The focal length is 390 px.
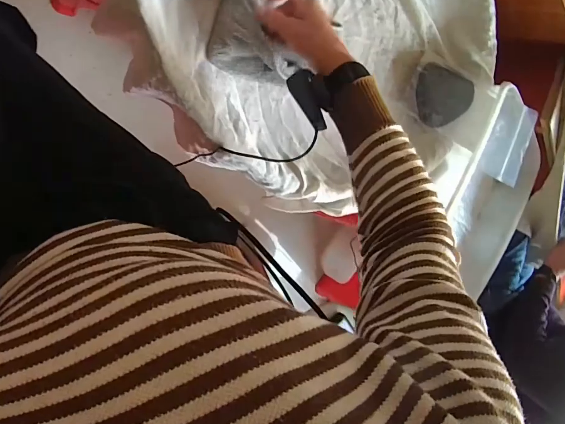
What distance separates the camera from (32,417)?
148 mm

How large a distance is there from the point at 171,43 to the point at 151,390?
0.368m

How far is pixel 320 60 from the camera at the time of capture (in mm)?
427

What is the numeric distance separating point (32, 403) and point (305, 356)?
0.146 m

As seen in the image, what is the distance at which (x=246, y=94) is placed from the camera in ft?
1.715

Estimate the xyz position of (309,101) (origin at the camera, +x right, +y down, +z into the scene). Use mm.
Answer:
(34, -122, 424)

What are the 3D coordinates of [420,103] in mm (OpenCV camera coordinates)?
(270, -191, 676)

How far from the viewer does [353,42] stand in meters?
0.590

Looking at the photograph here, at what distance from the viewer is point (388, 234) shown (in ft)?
1.272

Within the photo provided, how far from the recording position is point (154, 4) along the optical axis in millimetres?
368

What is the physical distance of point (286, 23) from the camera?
1.433 ft

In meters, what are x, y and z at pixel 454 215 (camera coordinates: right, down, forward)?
(0.371, 0.016, 0.767)

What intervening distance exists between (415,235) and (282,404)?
234 mm

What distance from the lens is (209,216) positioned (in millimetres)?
418

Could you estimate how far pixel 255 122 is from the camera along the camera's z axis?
52.6 cm
